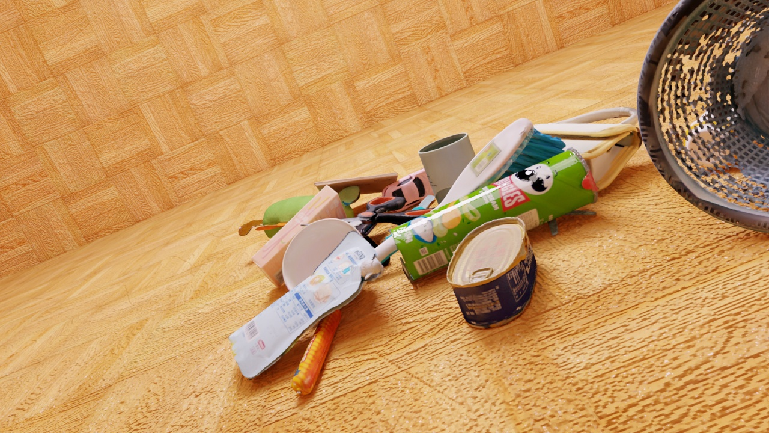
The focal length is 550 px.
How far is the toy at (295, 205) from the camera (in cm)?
103.6
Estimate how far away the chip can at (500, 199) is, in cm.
64.7
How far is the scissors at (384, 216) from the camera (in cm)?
83.3
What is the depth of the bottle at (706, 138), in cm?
63.8
